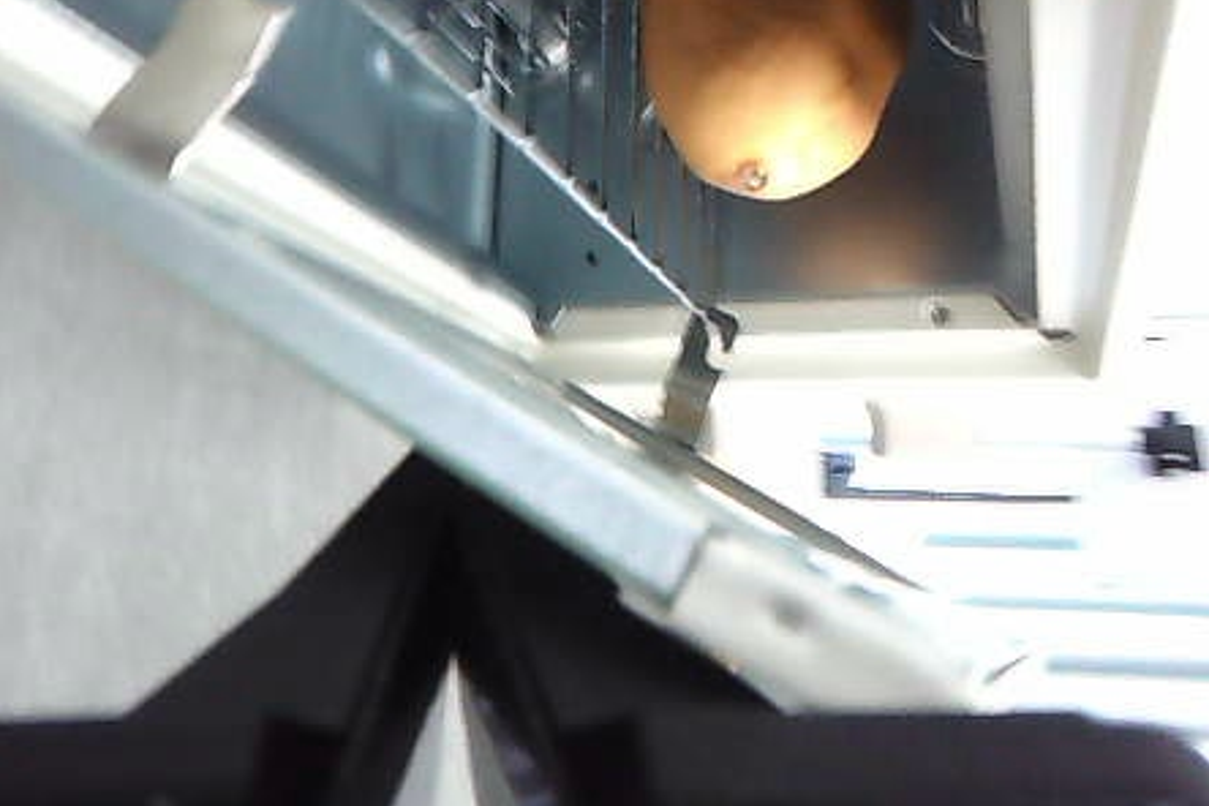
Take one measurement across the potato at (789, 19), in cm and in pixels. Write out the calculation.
True span ~ 5.9 cm
Edges: (641, 19), (913, 19)
Span in pixels = 913 - 641 = 272 px
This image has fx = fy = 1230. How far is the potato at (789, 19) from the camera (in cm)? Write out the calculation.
Depth = focal length * true span / span in pixels = 1230 * 5.9 / 272 = 26.7 cm
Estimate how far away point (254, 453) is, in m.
0.32
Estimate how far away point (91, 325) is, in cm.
27.1
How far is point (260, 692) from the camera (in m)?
0.08
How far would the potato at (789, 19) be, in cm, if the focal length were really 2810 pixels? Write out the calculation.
Depth = focal length * true span / span in pixels = 2810 * 5.9 / 272 = 61.0 cm
